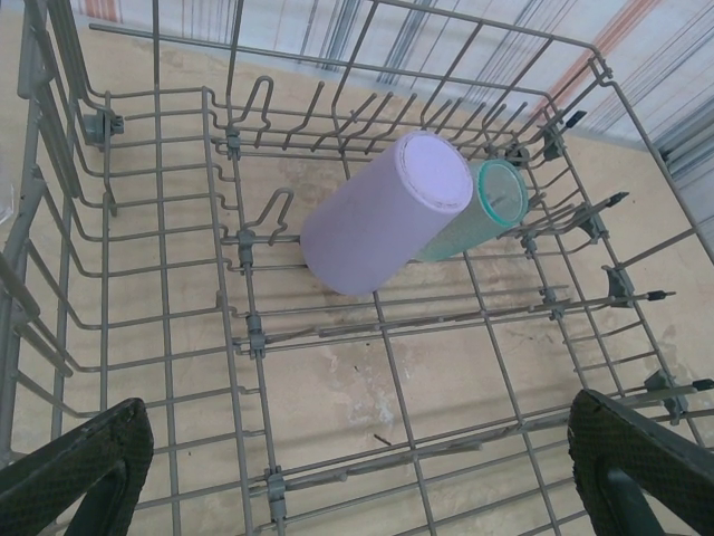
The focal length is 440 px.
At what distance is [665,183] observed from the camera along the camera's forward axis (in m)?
0.703

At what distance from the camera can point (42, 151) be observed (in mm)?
375

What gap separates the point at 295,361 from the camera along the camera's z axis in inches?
14.51

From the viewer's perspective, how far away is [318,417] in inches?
13.95

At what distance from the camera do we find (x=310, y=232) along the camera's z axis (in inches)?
13.59

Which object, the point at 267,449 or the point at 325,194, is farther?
the point at 325,194

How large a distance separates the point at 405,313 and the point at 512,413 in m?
0.141

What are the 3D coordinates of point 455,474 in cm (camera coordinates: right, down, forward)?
(8.6, 17.3, 35.9)

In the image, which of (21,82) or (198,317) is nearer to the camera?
(21,82)

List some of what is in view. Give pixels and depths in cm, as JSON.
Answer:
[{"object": "teal cup", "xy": [491, 207], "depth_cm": 33.1}, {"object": "lavender cup", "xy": [385, 212], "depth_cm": 27.7}]

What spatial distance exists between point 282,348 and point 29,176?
0.714ft

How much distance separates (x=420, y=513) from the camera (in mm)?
348

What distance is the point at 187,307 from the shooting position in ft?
1.170

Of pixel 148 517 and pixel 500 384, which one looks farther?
pixel 500 384

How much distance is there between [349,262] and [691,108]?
2.376 ft

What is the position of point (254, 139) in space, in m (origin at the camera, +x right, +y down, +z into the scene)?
(-0.103, -0.133, 0.460)

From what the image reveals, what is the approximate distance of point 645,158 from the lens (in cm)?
71.9

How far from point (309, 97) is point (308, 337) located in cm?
29.5
